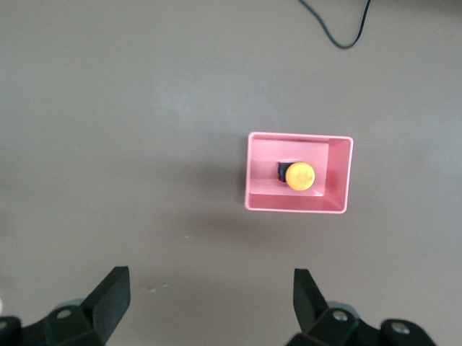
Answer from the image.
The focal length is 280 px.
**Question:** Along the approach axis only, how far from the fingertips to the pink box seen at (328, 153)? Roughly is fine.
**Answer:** The pink box seen at (328, 153) is 30 cm ahead.

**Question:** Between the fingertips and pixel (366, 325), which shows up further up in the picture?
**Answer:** In the picture, the fingertips appear further up.

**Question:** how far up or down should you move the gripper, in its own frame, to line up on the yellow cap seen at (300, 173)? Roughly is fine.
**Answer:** The TCP, moving up or down in the gripper's own frame to center on the yellow cap seen at (300, 173), needs to go 4 cm up.

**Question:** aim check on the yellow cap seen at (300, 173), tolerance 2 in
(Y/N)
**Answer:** N

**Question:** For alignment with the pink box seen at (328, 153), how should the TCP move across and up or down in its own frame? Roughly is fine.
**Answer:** To line the gripper up with the pink box seen at (328, 153) in its own frame, it should move 17 cm right and 6 cm up.

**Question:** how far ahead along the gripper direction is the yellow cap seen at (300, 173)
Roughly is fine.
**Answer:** 22 cm ahead.

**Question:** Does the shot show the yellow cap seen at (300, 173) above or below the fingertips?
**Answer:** The yellow cap seen at (300, 173) appears above the fingertips in the shot.

